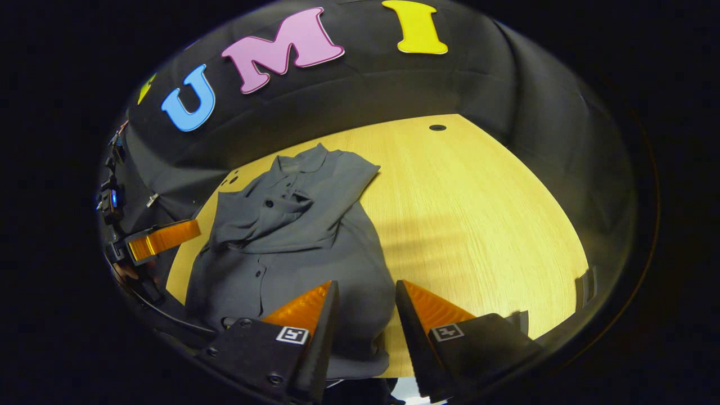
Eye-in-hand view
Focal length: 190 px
how much farther is the point at 400,179 compared to the point at 461,288
(in millimeters) Digits only.
178
the depth at the point at 250,189, in millimeters? Digits only.
511
Which is the far one, the point at 448,229 or the point at 453,285?
point at 448,229
The point at 461,288 is how far from the point at 448,229, in millimeters? Digits only.
97
